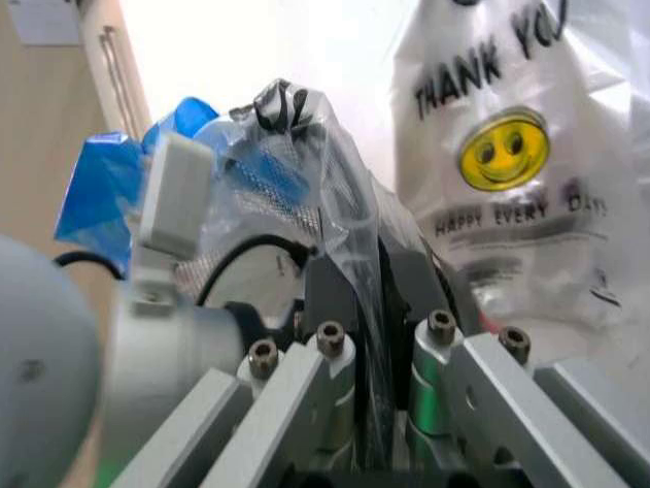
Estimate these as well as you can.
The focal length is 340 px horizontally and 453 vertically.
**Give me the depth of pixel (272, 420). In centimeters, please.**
6.4 centimeters.

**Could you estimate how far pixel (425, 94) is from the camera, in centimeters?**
42.4 centimeters.

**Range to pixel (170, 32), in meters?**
0.733 meters.

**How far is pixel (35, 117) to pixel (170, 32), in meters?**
1.317 meters.

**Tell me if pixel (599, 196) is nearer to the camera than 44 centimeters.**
Yes.

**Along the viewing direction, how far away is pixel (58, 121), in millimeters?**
1631 millimeters.

